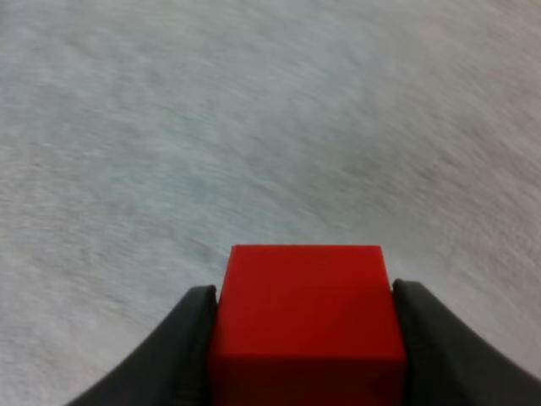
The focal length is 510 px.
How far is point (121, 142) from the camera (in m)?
0.328
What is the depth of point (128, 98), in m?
0.327
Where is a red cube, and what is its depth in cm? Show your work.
Position in the image: (307, 334)
Edges: (215, 325), (398, 325)
Size in pixels = 398 − 215 = 183 px
Actual size ≈ 3.9 cm
Distance = focal length × actual size / size in pixels = 510 × 3.9 / 183 = 10.9 cm
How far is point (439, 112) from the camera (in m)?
0.310
